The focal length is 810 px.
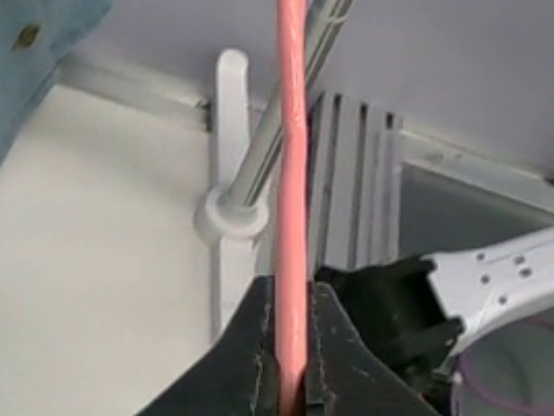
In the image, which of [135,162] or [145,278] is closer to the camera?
[145,278]

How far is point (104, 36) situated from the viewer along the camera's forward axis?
0.79 m

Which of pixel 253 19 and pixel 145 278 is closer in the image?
pixel 145 278

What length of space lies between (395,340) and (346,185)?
10.81 inches

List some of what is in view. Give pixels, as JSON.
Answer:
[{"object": "wire", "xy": [288, 7]}]

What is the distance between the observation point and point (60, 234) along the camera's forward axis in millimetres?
647

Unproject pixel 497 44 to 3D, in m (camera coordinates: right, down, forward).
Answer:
(0.210, -0.156, 0.758)

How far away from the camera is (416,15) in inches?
29.21

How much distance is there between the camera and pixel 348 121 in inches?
32.51

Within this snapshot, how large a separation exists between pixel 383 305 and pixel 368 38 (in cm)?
32.9

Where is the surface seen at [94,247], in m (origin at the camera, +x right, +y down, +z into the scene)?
(-0.146, 0.031, 0.650)

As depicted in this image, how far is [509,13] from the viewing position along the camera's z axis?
0.73 meters

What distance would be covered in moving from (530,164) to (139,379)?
1.662 feet

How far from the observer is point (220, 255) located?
0.67 m

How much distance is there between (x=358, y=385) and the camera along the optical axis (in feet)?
0.31

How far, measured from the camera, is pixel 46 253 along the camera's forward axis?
2.078 feet

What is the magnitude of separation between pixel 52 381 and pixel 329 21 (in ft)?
1.04

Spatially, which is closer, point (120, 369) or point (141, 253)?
point (120, 369)
